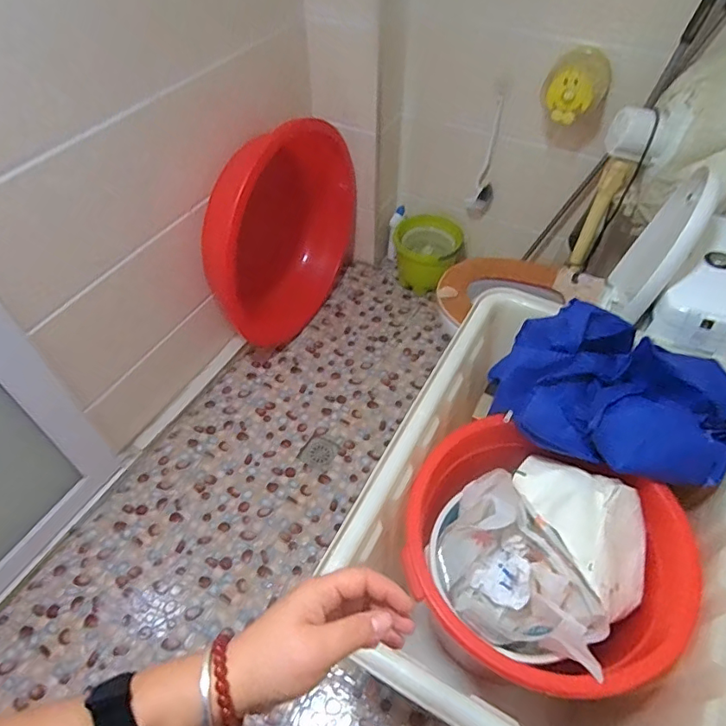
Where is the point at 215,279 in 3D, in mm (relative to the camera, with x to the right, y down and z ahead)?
(-480, -272, 1644)

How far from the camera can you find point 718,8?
123.5 cm

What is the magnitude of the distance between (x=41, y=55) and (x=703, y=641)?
5.141 feet

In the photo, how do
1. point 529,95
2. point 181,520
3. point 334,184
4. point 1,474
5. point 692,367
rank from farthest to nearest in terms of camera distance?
point 334,184 > point 529,95 > point 181,520 > point 1,474 > point 692,367

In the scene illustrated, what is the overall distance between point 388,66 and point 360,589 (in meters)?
1.719

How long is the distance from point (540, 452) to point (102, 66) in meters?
1.300

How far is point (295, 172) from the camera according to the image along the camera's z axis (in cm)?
174.8

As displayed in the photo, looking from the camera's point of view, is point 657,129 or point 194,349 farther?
point 194,349

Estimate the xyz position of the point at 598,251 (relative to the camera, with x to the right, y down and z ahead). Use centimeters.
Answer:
(85.8, -40.8, 184.0)

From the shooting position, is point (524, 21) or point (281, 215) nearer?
point (524, 21)

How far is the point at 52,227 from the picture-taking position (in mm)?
1090

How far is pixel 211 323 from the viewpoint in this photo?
1722 millimetres

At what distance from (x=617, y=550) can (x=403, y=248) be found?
57.63 inches

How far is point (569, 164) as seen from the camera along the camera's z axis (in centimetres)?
171.2

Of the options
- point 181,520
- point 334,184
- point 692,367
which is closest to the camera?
point 692,367

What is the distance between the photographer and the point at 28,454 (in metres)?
1.242

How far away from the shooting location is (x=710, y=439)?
0.926 meters

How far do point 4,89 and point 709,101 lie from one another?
1.503 metres

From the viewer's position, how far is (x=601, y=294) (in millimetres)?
1453

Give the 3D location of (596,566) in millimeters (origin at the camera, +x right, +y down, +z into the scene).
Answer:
(405, 353, 875)

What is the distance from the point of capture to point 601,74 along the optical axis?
1373 mm

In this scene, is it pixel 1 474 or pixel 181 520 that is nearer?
pixel 1 474

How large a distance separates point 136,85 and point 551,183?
1.334 meters
